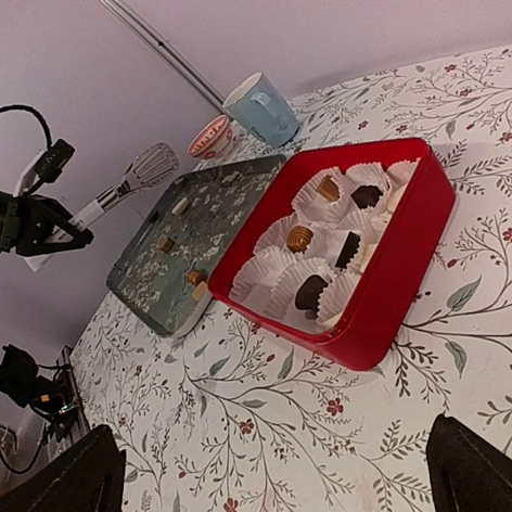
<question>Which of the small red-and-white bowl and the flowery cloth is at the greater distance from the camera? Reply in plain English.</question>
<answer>Measured from the camera, the farther of the small red-and-white bowl and the flowery cloth is the small red-and-white bowl.</answer>
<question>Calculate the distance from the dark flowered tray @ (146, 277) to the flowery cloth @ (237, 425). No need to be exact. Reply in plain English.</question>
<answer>The distance from the dark flowered tray @ (146, 277) to the flowery cloth @ (237, 425) is 0.40 m.</answer>
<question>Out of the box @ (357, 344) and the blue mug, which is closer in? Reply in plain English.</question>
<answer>Measured from the camera, the closer of the box @ (357, 344) and the blue mug is the box.</answer>
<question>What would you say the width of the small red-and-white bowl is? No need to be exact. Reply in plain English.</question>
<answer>Side to side, the width of the small red-and-white bowl is about 0.09 m.</answer>
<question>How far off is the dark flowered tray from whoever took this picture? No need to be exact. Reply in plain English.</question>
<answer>Measured from the camera, the dark flowered tray is 0.63 m away.</answer>
